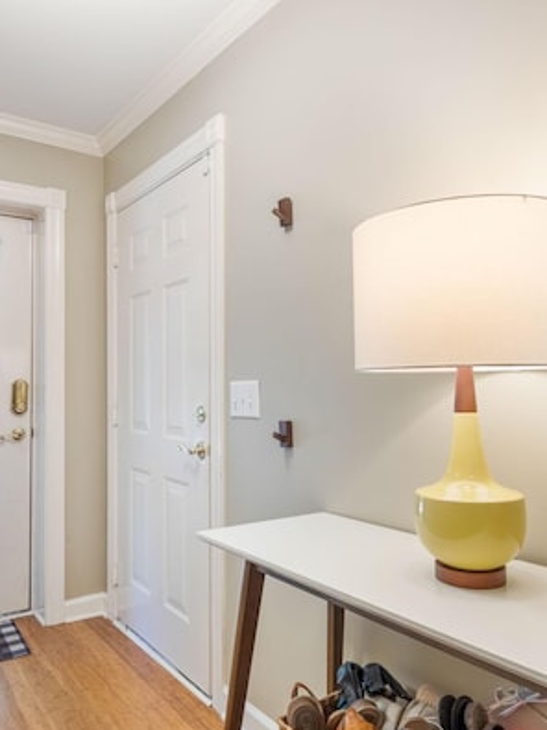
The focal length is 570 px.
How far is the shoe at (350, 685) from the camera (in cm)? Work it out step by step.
Edge pixels: (346, 660), (348, 706)
Actual size across the line of sight ≈ 10.2 cm
Apparent size = √((348 − 346)² + (706 − 660)²) = 46 px
Distance from the camera = focal length × actual size ÷ apparent size = 570 × 10.2 ÷ 46 = 126.4 cm
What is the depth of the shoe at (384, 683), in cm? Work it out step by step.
Edge pixels: (368, 663), (407, 700)
Actual size across the line of sight ≈ 11.9 cm
Apparent size = √((407 − 368)² + (700 − 663)²) = 54 px
Distance from the camera = focal length × actual size ÷ apparent size = 570 × 11.9 ÷ 54 = 125.6 cm
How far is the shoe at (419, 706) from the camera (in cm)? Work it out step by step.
Edge pixels: (398, 727), (437, 689)
Actual size across the line of sight ≈ 10.8 cm
Apparent size = √((437 − 398)² + (727 − 689)²) = 54 px
Distance from the camera = focal length × actual size ÷ apparent size = 570 × 10.8 ÷ 54 = 114.0 cm
